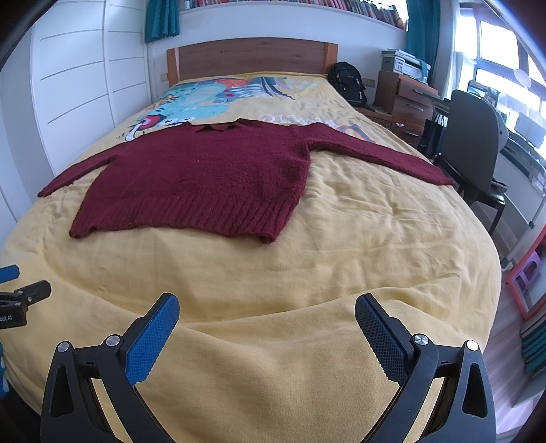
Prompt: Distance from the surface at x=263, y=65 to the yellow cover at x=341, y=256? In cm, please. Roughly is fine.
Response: ~193 cm

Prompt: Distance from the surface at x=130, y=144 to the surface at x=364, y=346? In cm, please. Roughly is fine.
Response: ~73 cm

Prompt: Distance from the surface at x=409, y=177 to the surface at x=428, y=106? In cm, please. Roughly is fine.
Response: ~168 cm

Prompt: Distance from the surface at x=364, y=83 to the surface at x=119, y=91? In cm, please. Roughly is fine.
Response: ~226 cm

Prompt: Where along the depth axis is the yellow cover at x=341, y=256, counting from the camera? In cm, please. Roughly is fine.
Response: Depth: 26 cm.

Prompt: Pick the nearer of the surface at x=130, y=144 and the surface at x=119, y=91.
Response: The closer one is the surface at x=130, y=144.

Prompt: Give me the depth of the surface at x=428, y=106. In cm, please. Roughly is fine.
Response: Looks like 122 cm.

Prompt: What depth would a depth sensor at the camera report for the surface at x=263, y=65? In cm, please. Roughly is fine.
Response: Its depth is about 146 cm.

